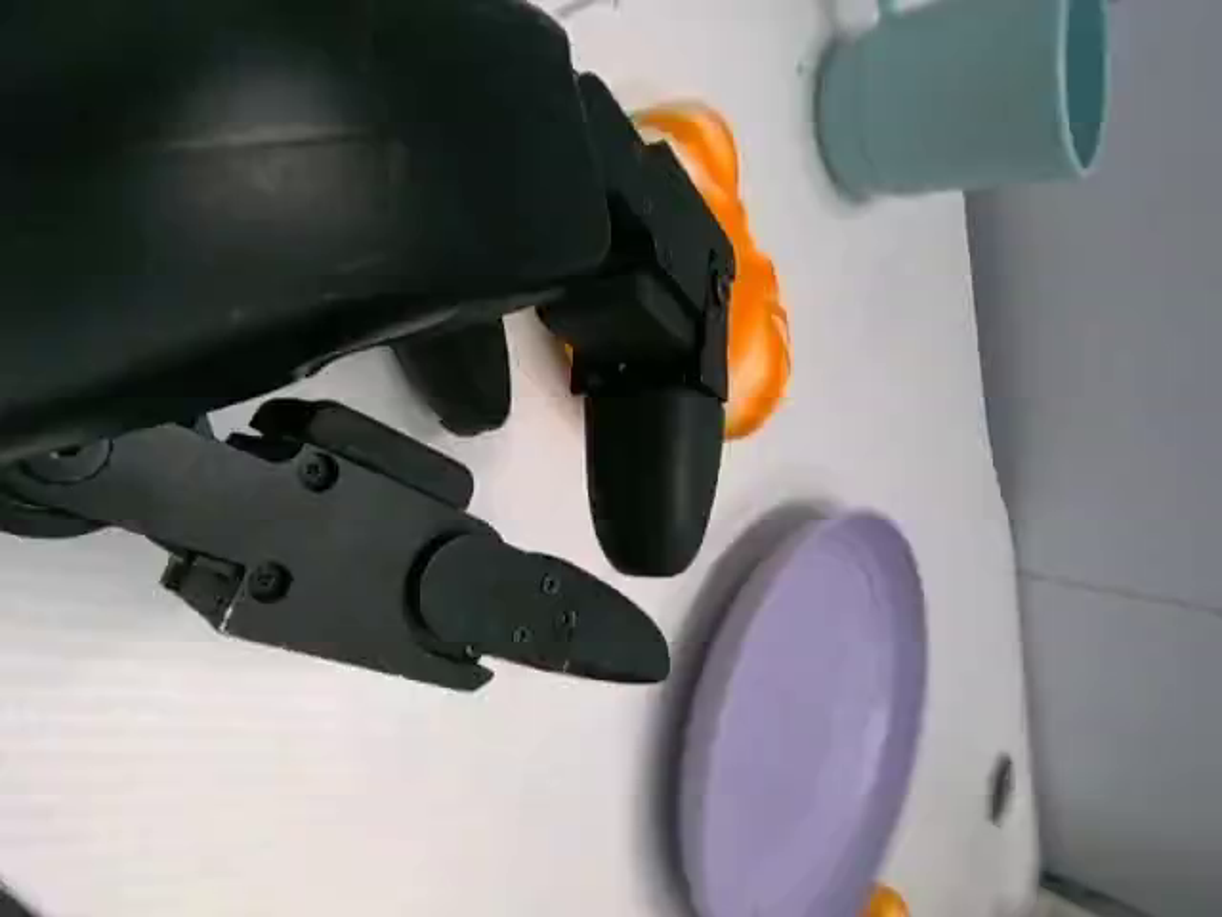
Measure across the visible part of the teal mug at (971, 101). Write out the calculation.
Real span ≈ 11.2 cm
Edges: (812, 101), (1106, 101)
Span in the image = 1106 − 812 = 294 px
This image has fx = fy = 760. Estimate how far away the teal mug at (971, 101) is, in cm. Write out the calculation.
Distance from the camera = focal length × real span / span in the image = 760 × 11.2 / 294 = 29.0 cm
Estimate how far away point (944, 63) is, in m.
0.268
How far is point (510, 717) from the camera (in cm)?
21.8
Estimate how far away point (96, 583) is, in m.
0.141
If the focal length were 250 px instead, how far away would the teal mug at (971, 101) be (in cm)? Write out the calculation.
Distance from the camera = focal length × real span / span in the image = 250 × 11.2 / 294 = 9.5 cm
